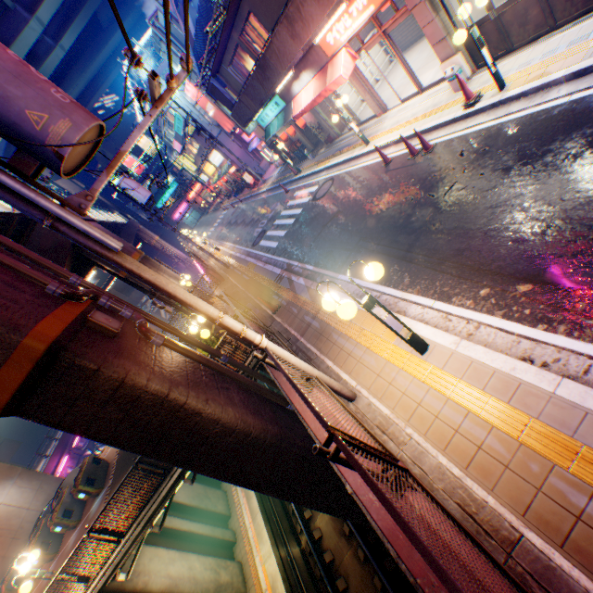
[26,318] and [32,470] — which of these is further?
[32,470]

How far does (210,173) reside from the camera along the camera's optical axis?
41969 mm

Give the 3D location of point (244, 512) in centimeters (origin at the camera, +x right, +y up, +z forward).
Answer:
(-267, -1103, 1512)

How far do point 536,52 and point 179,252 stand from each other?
1855 inches

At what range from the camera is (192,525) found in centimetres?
1358

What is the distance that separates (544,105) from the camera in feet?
21.6

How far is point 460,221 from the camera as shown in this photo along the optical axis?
21.5ft

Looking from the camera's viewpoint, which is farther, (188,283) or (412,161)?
(188,283)

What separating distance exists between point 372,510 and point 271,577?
494 inches

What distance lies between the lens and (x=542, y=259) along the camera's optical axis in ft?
15.6

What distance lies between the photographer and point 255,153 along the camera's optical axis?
31016mm

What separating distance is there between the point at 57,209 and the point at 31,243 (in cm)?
1550

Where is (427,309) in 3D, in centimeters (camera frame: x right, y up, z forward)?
(262, -25, 591)

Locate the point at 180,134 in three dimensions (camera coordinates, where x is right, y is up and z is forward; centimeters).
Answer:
(-1321, 1837, 3369)

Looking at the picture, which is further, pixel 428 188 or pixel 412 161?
pixel 412 161

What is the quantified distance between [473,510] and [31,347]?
6.32m

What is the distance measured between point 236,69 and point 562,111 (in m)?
17.4

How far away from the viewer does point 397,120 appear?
12.0 metres

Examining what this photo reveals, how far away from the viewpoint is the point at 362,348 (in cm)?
638

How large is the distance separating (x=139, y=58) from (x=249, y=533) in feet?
57.8

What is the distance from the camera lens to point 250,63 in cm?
1647

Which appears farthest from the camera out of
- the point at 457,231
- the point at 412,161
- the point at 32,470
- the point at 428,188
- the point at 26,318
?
the point at 32,470

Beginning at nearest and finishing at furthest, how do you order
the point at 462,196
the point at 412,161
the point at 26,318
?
the point at 26,318, the point at 462,196, the point at 412,161
